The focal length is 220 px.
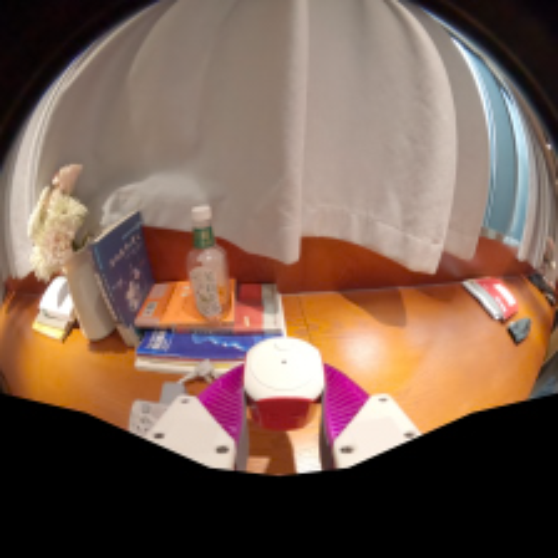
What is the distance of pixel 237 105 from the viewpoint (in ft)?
0.940

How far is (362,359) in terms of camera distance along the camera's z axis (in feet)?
1.232

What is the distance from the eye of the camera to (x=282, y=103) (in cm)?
22.9

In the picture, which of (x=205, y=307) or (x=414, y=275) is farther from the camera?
(x=414, y=275)

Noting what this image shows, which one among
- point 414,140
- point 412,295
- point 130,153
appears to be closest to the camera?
point 414,140

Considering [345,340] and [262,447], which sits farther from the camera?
[345,340]

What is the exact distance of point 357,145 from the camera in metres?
0.357

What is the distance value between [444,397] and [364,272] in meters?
0.381

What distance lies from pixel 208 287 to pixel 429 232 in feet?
1.281

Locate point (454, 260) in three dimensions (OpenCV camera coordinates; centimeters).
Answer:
(61.0, -6.3, 57.0)

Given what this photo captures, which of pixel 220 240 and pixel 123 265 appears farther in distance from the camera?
pixel 220 240

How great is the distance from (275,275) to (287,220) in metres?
0.225

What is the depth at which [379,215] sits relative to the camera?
0.390 m

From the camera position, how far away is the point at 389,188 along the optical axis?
0.353m

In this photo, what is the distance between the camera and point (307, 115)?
33.8cm

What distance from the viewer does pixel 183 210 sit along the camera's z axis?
1.311ft

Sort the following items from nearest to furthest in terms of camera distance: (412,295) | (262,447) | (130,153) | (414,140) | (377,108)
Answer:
(262,447), (414,140), (377,108), (130,153), (412,295)

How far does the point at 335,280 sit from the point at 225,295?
0.296 metres

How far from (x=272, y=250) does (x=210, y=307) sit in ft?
0.468

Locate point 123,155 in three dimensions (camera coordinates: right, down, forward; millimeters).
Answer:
(-356, -279, 332)

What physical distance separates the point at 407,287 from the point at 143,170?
30.76 inches

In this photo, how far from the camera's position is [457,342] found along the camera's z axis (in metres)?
0.382

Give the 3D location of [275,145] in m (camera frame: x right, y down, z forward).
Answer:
(-0.006, -0.188, 0.268)
